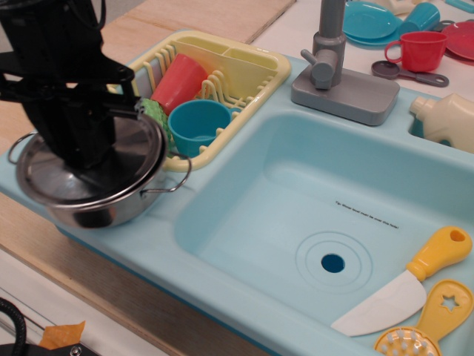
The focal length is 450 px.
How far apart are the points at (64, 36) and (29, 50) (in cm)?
2.0
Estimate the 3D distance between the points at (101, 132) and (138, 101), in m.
0.046
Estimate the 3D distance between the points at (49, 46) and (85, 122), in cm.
4.7
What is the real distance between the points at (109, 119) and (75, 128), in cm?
2.7
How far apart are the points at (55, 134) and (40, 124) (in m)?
0.012
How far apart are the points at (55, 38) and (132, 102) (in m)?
0.052
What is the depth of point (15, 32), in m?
0.238
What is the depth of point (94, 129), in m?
0.271
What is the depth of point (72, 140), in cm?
30.7
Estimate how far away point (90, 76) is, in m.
0.250
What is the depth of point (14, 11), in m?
0.219
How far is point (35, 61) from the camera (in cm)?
24.8
